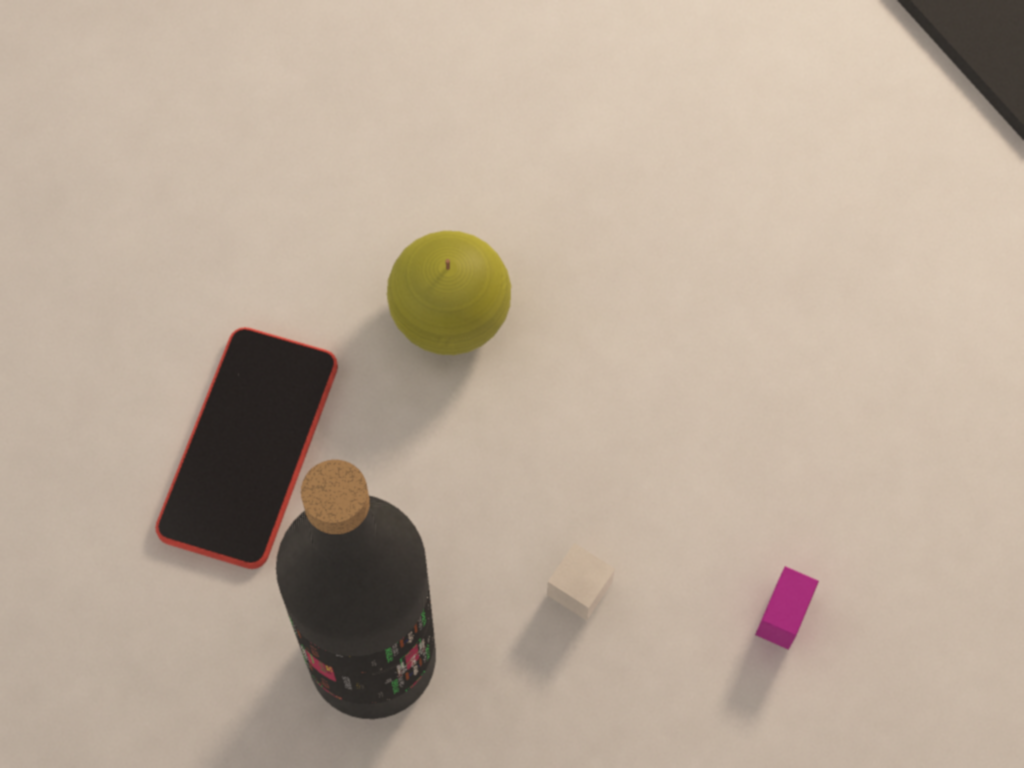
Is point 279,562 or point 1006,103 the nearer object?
point 279,562

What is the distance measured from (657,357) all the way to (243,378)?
0.26 metres

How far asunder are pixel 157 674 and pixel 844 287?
49.3 cm

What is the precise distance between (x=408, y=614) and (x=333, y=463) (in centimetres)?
12.9

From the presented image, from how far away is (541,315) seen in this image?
4.056 ft

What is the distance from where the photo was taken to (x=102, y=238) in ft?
4.11

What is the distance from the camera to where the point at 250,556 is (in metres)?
1.17

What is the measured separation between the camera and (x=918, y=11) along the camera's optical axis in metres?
1.31

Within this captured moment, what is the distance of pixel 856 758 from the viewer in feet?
3.71

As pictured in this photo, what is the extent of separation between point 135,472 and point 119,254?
150mm

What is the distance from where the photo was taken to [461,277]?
1168 millimetres

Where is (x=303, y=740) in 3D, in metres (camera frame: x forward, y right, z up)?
(1.133, -0.122, -0.208)

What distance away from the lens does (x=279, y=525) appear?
3.863 ft

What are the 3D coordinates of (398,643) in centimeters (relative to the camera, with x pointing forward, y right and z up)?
(100.5, -5.9, -13.4)

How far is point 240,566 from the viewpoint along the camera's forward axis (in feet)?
3.84

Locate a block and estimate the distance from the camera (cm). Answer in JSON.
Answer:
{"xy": [787, 608], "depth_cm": 113.2}

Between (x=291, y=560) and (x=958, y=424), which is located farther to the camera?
(x=958, y=424)

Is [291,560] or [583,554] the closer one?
[291,560]
